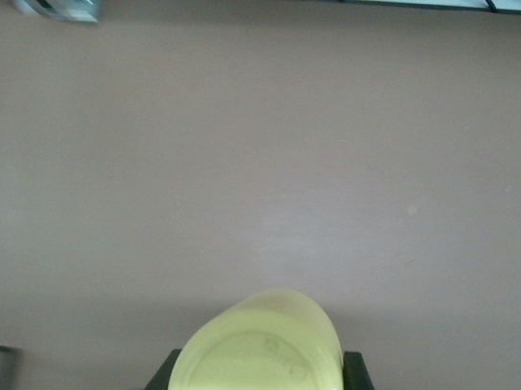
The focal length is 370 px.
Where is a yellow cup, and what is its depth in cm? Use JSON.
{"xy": [256, 389], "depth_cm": 11.7}
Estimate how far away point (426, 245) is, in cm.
34.2
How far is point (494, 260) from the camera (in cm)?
33.9
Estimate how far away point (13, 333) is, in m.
0.337
